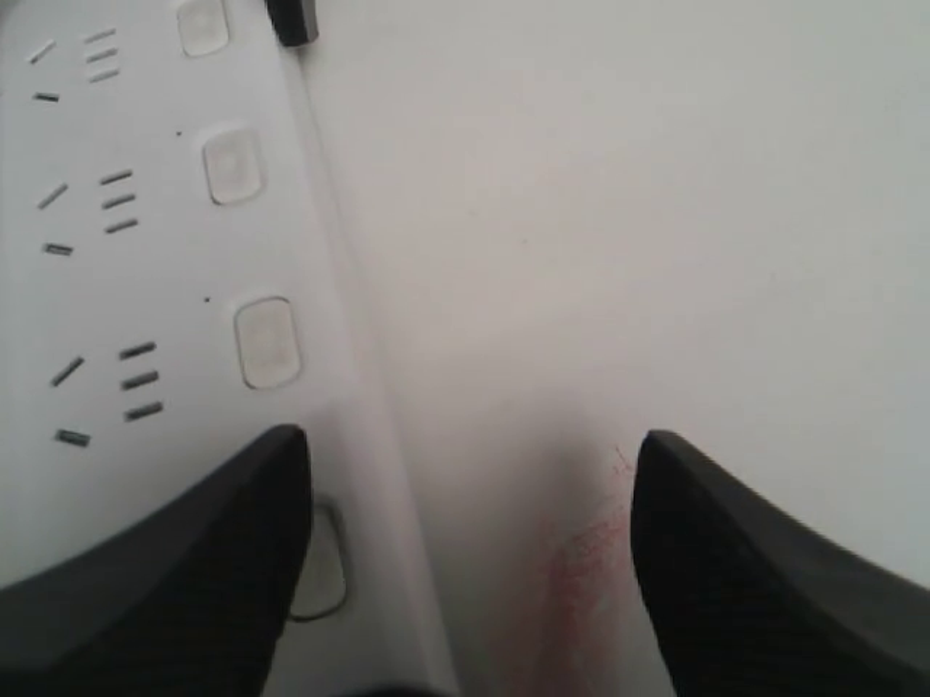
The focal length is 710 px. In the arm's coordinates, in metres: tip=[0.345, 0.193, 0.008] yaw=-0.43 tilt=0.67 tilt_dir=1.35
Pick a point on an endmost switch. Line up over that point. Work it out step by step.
Endmost switch: at (266, 334)
Spot straight below the gripper: (491, 524)
Offset right in the image: about -0.042 m
Offset up in the image: about 0.036 m
Image right, in the arm's axes = (cos(yaw), sin(yaw)) = (cos(-0.43), sin(-0.43)) = (0.909, -0.417)
Image up, in the arm's axes = (-sin(yaw), cos(yaw)) = (0.417, 0.909)
Move = offset right * image right + offset up * image up = -0.042 * (0.909, -0.417) + 0.036 * (0.417, 0.909) = (-0.023, 0.050) m
Goal = tip + move = (0.345, 0.193) + (-0.023, 0.050) = (0.322, 0.243) m
Length of the move = sqrt((-0.023)^2 + 0.050^2) = 0.055 m
Lined up already (within 0.02 m)? 0.055 >= 0.02, so no
